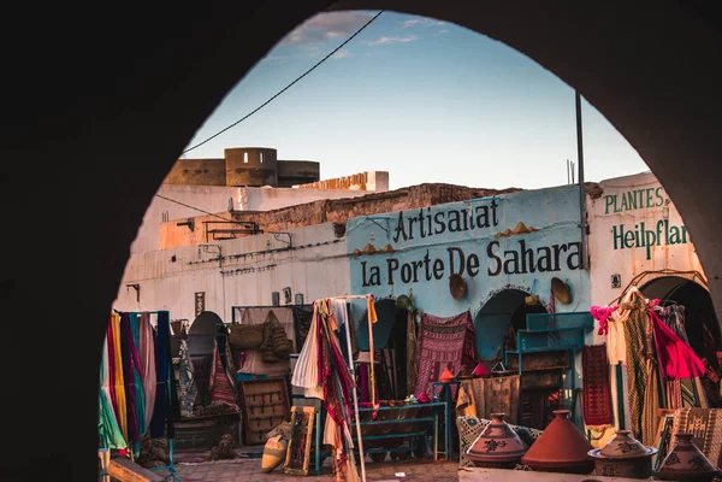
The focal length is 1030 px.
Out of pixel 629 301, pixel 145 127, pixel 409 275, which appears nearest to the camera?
pixel 145 127

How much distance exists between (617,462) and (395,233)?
1088cm

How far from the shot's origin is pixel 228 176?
131 feet

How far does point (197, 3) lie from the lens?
2.01 m

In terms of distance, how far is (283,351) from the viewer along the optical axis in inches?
694

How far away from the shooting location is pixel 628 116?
303 centimetres

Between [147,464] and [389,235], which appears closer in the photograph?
[147,464]

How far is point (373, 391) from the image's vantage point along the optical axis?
13422 millimetres

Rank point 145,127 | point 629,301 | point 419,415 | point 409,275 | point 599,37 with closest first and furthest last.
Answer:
1. point 145,127
2. point 599,37
3. point 629,301
4. point 419,415
5. point 409,275

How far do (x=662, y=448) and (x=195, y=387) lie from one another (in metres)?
9.38

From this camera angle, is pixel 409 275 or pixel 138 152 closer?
pixel 138 152

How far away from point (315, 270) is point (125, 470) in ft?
35.8

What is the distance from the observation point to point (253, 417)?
701 inches

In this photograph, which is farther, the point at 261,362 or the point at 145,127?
the point at 261,362

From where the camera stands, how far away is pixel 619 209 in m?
13.8

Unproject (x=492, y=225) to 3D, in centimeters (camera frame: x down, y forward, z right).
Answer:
(-23, 1598, 204)

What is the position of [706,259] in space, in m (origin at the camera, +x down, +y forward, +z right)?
(0.06, 3.04, 1.02)

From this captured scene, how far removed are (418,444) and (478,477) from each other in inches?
247

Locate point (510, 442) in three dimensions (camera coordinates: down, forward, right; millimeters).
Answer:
(1628, 8328, 1210)

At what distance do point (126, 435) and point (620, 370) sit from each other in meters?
6.17

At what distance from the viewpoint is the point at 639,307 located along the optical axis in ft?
39.1

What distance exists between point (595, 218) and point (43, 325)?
12849 mm

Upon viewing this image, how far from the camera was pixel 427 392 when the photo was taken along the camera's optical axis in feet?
51.3
